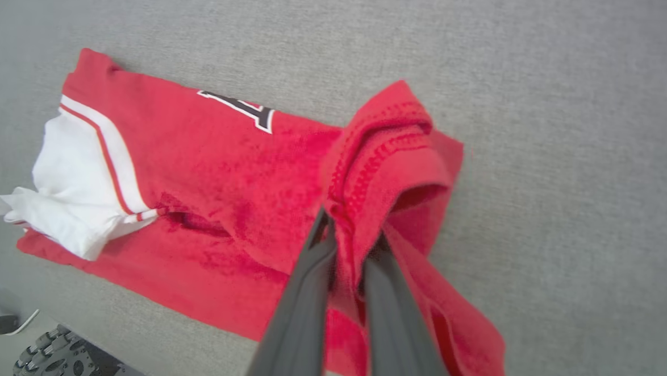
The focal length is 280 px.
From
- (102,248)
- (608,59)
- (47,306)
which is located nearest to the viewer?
(608,59)

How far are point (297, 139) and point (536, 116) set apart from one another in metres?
0.146

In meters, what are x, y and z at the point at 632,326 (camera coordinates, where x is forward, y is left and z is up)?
(0.131, -0.156, -0.073)

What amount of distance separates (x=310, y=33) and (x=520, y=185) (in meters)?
0.175

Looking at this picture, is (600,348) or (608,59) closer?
(600,348)

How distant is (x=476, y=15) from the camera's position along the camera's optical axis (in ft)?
0.591

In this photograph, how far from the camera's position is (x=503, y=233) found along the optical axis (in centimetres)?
15.2

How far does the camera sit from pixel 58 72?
0.274m

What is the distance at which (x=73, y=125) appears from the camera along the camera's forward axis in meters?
0.233

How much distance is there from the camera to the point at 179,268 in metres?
0.192

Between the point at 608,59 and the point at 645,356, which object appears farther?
the point at 608,59

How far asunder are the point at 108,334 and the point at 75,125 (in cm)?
17.4

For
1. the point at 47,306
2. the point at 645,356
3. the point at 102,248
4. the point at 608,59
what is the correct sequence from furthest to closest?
the point at 47,306
the point at 102,248
the point at 608,59
the point at 645,356

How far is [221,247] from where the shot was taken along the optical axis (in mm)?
187

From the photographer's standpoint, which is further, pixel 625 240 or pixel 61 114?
pixel 61 114

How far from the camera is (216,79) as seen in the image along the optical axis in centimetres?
21.7

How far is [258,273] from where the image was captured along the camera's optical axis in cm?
17.9

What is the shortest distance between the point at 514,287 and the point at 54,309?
361 millimetres

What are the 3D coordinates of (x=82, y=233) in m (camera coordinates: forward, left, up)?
(0.191, 0.173, -0.031)

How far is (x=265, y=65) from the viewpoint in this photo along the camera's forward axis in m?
0.208

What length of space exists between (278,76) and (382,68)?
0.075m

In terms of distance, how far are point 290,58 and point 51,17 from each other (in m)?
0.322

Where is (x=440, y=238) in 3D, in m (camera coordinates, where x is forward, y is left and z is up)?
(0.160, -0.062, -0.029)
